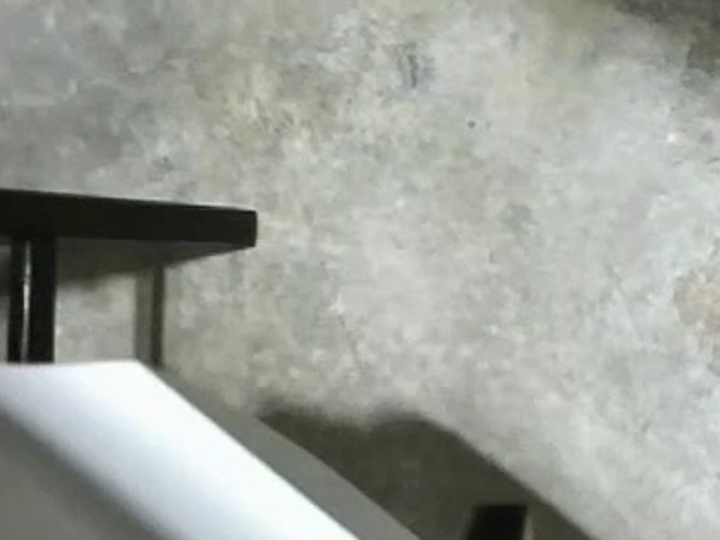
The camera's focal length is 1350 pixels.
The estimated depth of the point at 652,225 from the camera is 1.17 m.
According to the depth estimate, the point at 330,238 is 1.30 m from the camera.
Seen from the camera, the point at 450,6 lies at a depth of 1.27 m.
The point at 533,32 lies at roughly 1.23 m from the camera.
